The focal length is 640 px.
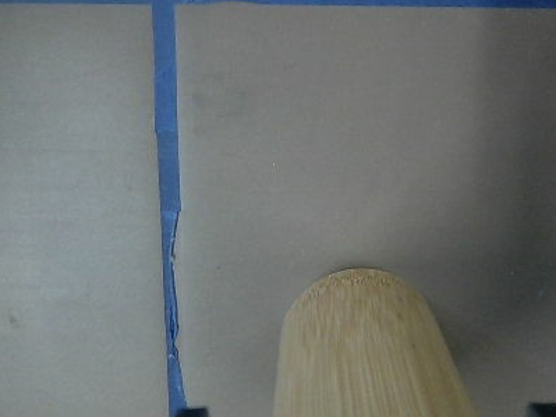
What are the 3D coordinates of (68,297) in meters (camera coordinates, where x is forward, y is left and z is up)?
(0.335, 0.105, -0.045)

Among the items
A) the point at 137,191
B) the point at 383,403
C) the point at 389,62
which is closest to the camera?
the point at 383,403

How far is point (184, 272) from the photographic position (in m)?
0.33

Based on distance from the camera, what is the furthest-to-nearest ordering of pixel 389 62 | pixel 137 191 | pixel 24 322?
pixel 24 322, pixel 137 191, pixel 389 62

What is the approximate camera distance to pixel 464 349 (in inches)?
13.06

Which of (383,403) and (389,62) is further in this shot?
(389,62)

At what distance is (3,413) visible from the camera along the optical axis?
1.174 feet

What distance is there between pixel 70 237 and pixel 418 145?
0.18 meters

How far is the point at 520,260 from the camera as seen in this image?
0.32 metres

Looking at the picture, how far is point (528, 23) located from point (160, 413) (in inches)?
10.65

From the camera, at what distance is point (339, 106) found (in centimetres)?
29.8

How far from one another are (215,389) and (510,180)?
0.19 m

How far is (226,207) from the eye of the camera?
31.6cm

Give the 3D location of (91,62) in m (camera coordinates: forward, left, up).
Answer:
(0.299, 0.085, 0.067)

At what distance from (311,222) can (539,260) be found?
0.381 ft

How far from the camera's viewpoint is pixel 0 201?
1.056ft

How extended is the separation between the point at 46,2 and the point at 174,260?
133 millimetres

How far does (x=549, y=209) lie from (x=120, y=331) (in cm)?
22.5

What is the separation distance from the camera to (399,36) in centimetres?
28.7

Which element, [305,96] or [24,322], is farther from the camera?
[24,322]

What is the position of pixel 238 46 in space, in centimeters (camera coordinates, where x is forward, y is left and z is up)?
(29.3, 1.8, 7.4)

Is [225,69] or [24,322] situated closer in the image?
[225,69]

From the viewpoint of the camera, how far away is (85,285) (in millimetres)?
333
